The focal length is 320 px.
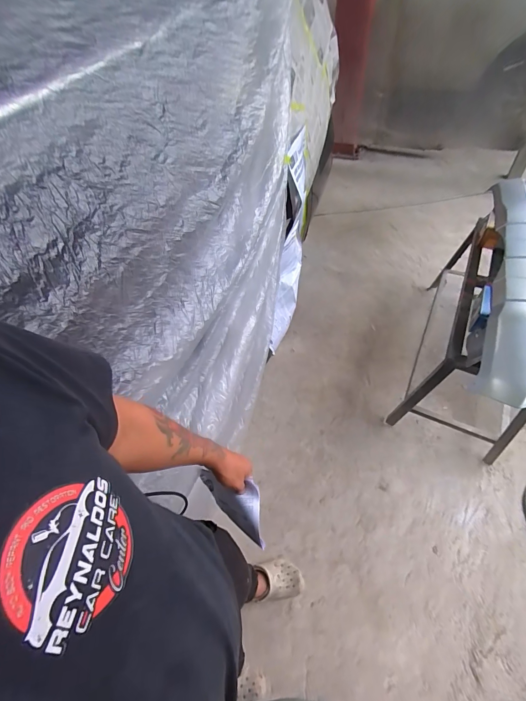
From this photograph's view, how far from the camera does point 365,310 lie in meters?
1.937

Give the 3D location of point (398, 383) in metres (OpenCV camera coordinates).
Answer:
(0.682, 0.165, 1.601)

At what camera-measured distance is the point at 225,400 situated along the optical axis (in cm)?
76.6

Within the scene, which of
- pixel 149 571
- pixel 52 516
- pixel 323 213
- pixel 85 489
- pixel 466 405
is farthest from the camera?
pixel 323 213

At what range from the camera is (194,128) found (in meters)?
0.605

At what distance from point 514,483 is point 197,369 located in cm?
134.5

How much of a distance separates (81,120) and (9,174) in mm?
127

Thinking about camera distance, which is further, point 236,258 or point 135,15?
point 236,258

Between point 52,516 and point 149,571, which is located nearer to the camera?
point 52,516

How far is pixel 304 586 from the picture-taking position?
108.5cm

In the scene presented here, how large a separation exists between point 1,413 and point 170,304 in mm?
422

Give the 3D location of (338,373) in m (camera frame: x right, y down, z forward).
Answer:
(0.386, 0.122, 1.637)

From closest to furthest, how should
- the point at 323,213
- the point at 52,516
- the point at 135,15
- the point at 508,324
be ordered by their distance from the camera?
1. the point at 52,516
2. the point at 135,15
3. the point at 508,324
4. the point at 323,213

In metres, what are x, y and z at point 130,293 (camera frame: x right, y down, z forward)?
(-0.210, -0.090, 0.510)

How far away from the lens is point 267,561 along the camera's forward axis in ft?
3.743

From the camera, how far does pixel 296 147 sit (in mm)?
999

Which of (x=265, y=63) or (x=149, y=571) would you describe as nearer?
(x=149, y=571)

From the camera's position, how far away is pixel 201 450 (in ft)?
1.685

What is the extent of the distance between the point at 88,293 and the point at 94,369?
154 mm

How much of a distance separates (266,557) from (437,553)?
61.5 centimetres

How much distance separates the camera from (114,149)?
47.0 centimetres

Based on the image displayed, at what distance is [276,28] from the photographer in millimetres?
796

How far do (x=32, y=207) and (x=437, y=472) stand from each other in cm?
154.2
